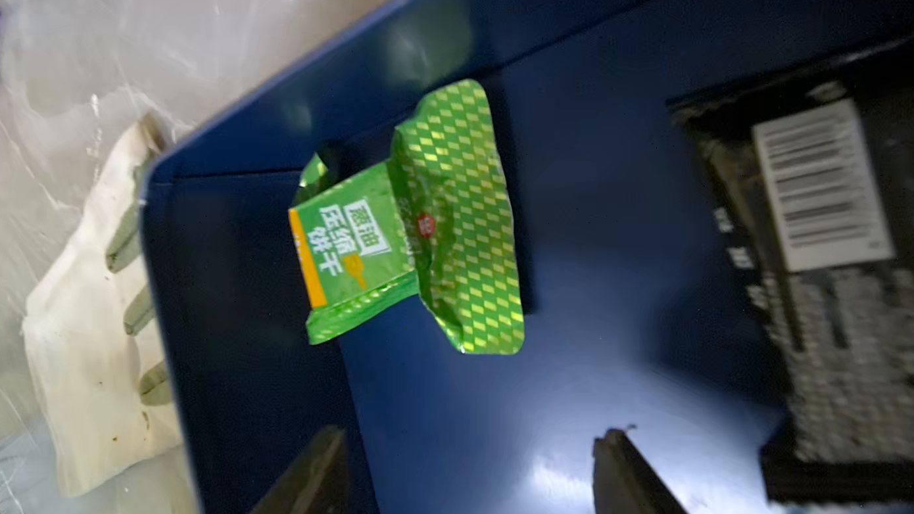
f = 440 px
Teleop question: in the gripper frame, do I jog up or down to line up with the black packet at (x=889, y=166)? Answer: up
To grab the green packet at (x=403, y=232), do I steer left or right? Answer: left
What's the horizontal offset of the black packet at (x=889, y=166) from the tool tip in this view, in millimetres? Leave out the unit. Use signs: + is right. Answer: 74
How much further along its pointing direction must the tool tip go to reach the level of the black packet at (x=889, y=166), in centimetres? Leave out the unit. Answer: 0.9
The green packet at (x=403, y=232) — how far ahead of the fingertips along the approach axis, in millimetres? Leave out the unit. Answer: 43
